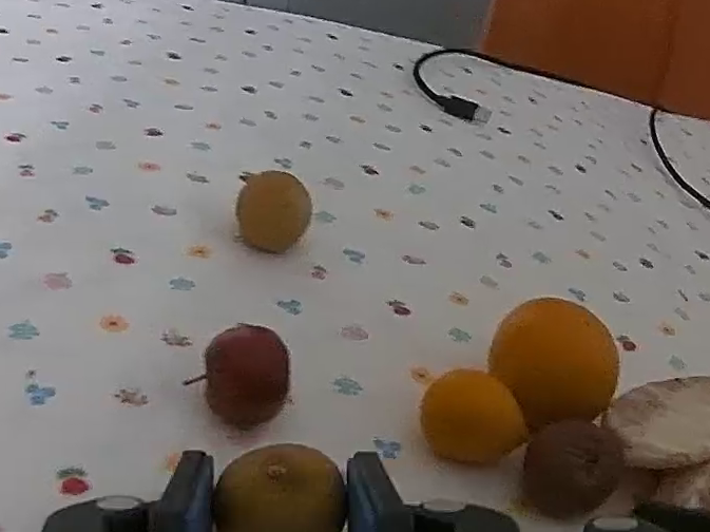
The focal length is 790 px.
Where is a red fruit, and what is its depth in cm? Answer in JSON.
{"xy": [248, 375], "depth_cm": 18.2}
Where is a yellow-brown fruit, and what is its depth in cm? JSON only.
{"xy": [280, 505], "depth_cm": 13.4}
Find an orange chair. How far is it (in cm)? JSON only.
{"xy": [673, 24], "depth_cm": 70.3}
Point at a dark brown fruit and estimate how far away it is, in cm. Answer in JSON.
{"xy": [573, 468], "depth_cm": 18.0}
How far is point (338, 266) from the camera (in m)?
0.256
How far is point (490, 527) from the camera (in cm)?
9.6
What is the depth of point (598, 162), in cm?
40.2
